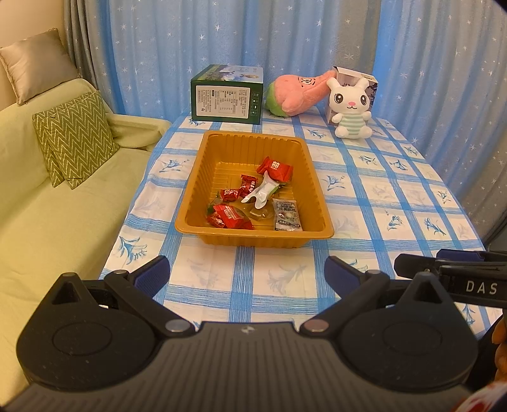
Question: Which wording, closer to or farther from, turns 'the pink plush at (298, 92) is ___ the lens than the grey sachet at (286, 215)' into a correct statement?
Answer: farther from

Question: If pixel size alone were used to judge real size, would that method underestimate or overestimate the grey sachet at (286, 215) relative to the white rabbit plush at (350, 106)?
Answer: overestimate

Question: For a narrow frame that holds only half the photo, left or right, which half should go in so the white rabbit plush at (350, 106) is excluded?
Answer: left

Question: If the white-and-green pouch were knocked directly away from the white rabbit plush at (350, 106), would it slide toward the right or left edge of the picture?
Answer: left

